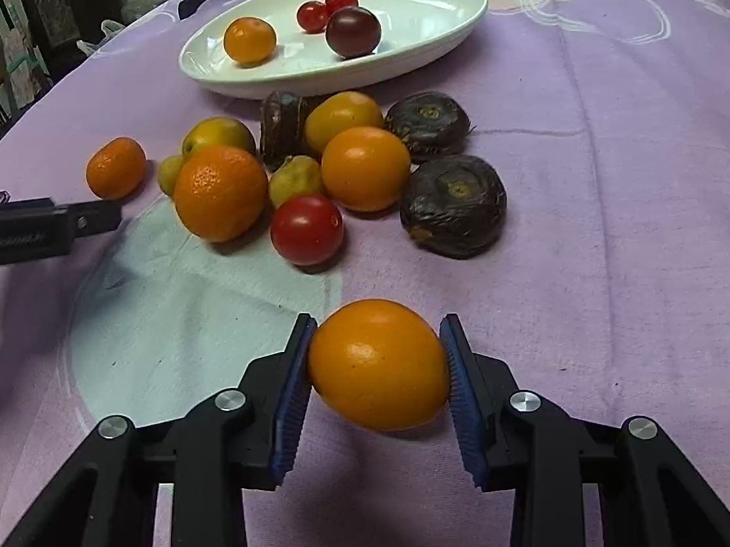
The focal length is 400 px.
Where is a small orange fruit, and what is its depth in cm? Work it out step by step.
Position in the image: (364, 163)
Edges: (321, 169), (409, 169)
Span in the image = 409 - 321 = 88 px
Physical span: about 3.8 cm
Distance = focal length * physical span / span in the image = 400 * 3.8 / 88 = 17.3 cm
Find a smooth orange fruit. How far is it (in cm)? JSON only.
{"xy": [378, 370], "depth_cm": 9.3}
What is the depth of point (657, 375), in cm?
11.1
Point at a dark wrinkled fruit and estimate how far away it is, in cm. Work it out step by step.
Position in the image: (451, 210)
Edges: (405, 190), (504, 218)
Span in the image = sqrt((504 - 405)^2 + (218 - 190)^2) = 103 px
Physical span: about 4.1 cm
Distance = focal length * physical span / span in the image = 400 * 4.1 / 103 = 15.9 cm
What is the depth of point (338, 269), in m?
0.168
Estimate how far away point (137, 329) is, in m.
0.160
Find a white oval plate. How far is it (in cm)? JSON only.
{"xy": [426, 12], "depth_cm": 32.4}
